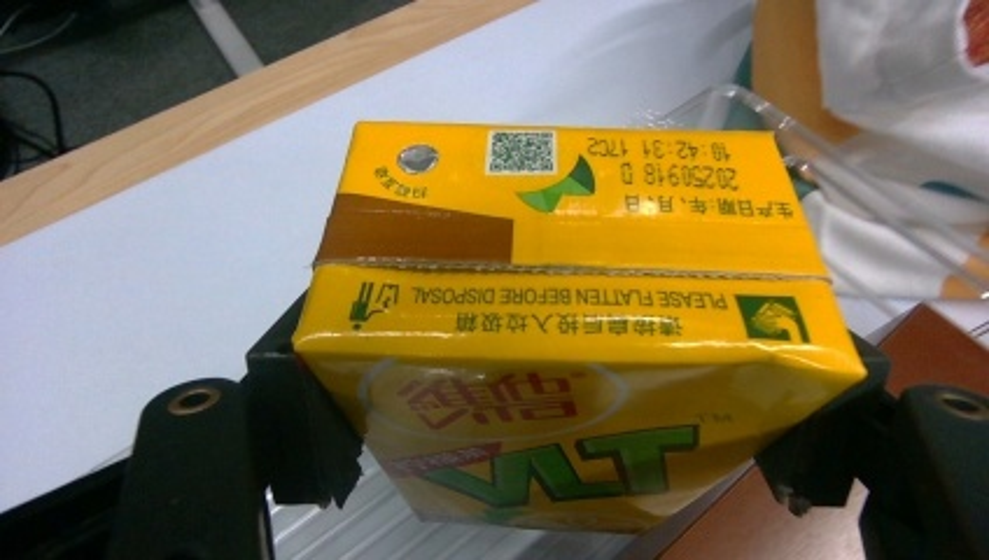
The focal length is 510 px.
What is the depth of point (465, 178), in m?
0.077
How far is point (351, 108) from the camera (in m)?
0.305
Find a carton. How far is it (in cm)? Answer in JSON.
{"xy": [572, 332], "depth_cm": 6.4}
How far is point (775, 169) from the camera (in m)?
0.077
